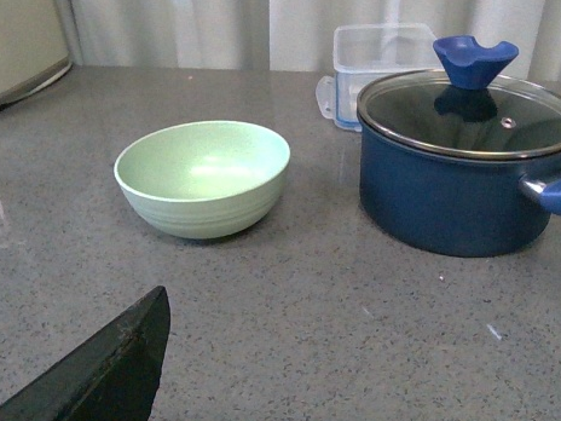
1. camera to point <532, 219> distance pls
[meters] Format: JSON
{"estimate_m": 0.330}
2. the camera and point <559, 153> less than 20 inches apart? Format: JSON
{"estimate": true}
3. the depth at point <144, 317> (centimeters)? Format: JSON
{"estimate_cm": 9.0}
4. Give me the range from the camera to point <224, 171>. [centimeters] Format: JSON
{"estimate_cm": 43.3}
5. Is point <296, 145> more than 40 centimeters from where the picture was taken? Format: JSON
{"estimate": true}
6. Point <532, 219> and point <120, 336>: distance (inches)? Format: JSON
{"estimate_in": 12.6}
